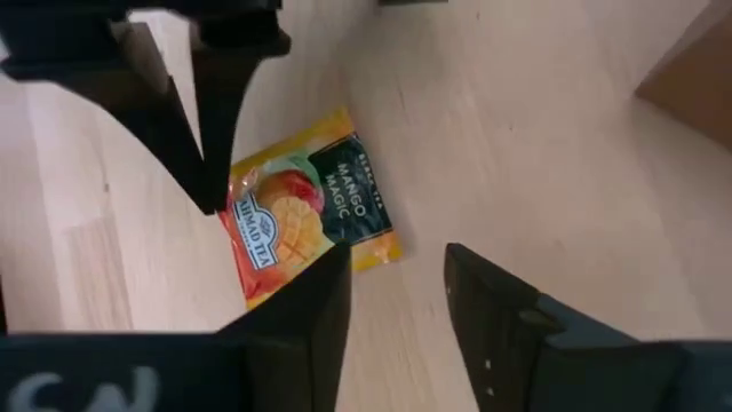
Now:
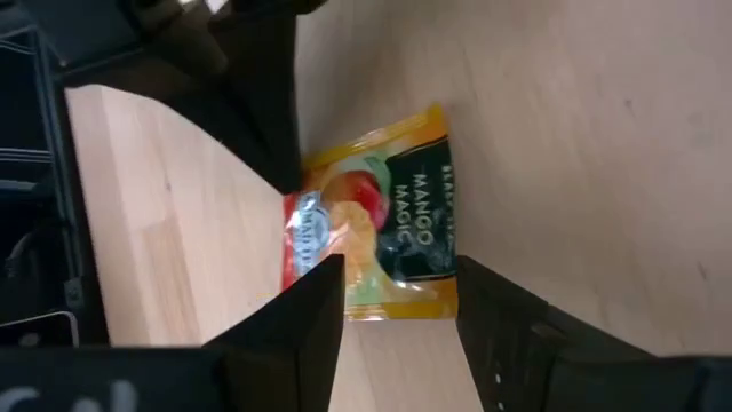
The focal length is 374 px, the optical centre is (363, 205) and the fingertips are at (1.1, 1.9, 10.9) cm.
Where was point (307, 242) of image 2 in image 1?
[256, 239]
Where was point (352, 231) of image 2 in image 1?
[298, 220]
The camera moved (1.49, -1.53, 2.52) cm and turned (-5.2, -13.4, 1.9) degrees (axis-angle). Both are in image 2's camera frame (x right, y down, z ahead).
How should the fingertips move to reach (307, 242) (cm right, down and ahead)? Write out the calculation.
In image 1: (256, 239)
Lens distortion: small
Corrected for the turn = (256, 239) rotated by (5.2, 13.4, -1.9) degrees = (347, 206)
Shift in x = 347 - 307 = 40 px
Pixels from centre = 347 - 363 = -16 px
Depth = (focal length * move right - pixels from centre * move ahead) / shift = (374 * 1.49 - (-16) * 2.52) / 40 = (557.26 - (-40.32)) / 40 = 597.58 / 40 = 14.9 cm
Right of the camera = (x - centre x) * depth / focal length = (307 - 363) * 14.9 / 374 = -2.2 cm
Down from the camera = (y - centre y) * depth / focal length = (242 - 205) * 14.9 / 374 = 1.5 cm
Offset = (right, down, depth) - fingertips = (-2.2, 1.5, 14.9) - (1.1, 1.9, 10.9) = (-3.3, -0.4, 4.0) cm
Between the fingers? no
